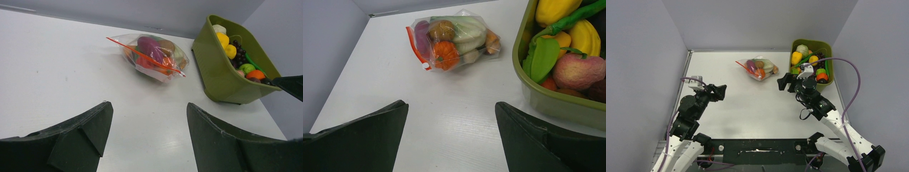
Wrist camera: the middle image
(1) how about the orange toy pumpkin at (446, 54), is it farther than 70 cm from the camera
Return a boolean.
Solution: False
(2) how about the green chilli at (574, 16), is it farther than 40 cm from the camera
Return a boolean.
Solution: False
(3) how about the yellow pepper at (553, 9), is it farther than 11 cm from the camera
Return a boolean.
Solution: True
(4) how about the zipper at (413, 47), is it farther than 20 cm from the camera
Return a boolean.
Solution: True
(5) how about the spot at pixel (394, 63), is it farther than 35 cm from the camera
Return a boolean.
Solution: True
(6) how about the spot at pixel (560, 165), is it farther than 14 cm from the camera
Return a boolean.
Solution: False
